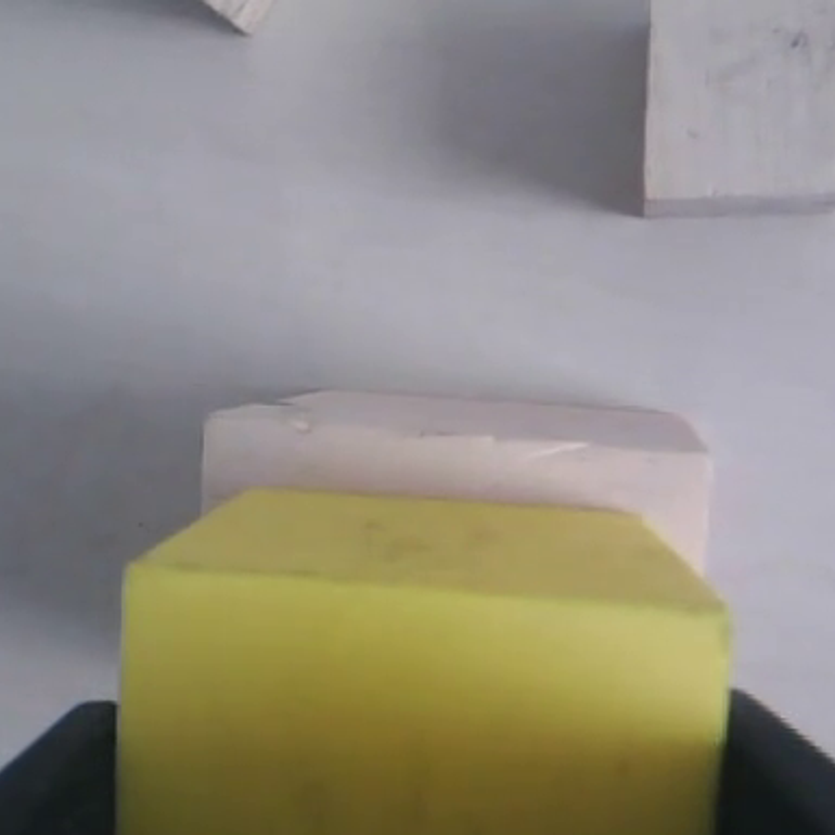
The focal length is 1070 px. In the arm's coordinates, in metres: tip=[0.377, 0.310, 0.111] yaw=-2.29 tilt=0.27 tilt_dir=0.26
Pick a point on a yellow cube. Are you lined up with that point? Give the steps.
Yellow cube: pixel (426, 725)
Where the gripper would land: (409, 779)
Gap right in the image ≈ 0.005 m
Gap up in the image ≈ 0.015 m
Image right, in the arm's axes = (cos(yaw), sin(yaw)) = (cos(-2.29), sin(-2.29)) = (-0.659, -0.752)
Image up, in the arm's axes = (-sin(yaw), cos(yaw)) = (0.752, -0.659)
Move = gap right * image right + gap up * image up = 0.005 * (-0.659, -0.752) + 0.015 * (0.752, -0.659) = (0.008, -0.014) m
Target = tip + move = (0.377, 0.310) + (0.008, -0.014) = (0.385, 0.296) m
Length of the move = sqrt(0.008^2 + (-0.014)^2) = 0.016 m
Lined up (within 0.02 m)? 0.016 < 0.02, so yes
